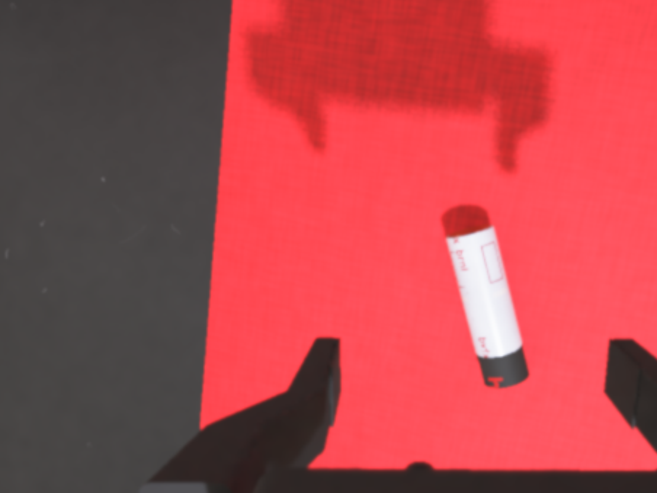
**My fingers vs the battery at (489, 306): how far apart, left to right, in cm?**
right by 1.9 centimetres

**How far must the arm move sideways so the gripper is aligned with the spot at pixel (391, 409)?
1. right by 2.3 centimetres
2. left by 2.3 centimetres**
2

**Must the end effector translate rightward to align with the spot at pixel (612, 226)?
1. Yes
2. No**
1

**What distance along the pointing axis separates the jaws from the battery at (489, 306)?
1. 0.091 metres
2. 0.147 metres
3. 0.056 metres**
1

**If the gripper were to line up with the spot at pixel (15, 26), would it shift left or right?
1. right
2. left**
2

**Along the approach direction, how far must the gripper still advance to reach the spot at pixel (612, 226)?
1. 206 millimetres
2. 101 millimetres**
2

